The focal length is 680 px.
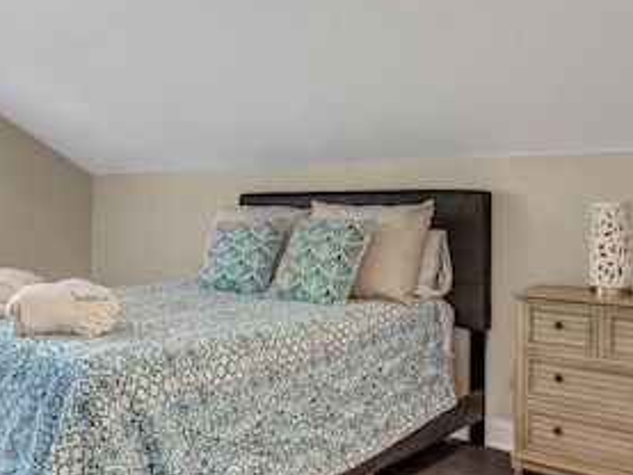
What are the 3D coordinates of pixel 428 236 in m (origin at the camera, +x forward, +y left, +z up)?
(3.09, -0.48, 0.01)

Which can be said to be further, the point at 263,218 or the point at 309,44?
the point at 263,218

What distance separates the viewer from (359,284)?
2940mm

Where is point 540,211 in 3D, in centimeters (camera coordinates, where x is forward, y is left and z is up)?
(305, -94, 12)

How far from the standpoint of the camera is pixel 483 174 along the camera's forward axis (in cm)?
320

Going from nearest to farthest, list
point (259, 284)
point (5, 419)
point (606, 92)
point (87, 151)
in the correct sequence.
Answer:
point (5, 419) → point (606, 92) → point (259, 284) → point (87, 151)

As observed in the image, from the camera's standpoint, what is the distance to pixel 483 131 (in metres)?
3.02

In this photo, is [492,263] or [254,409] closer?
[254,409]

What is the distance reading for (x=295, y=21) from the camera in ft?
8.56

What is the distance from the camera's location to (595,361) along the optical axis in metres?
2.58

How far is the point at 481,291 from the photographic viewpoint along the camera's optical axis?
3.12 metres

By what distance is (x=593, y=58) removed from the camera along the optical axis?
2447mm

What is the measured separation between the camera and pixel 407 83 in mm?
2833

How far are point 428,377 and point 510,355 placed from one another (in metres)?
0.49

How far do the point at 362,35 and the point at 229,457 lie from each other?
1.60 m

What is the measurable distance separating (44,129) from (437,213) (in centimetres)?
272

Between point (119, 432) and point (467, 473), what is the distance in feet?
5.56

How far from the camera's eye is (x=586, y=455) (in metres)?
2.62

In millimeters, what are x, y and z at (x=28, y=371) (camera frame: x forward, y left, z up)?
(1807, 793, -366)

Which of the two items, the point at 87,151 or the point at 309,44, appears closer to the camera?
the point at 309,44

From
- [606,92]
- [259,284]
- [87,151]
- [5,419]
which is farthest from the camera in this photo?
[87,151]

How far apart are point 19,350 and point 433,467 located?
1799mm

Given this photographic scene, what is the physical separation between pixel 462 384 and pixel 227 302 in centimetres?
118
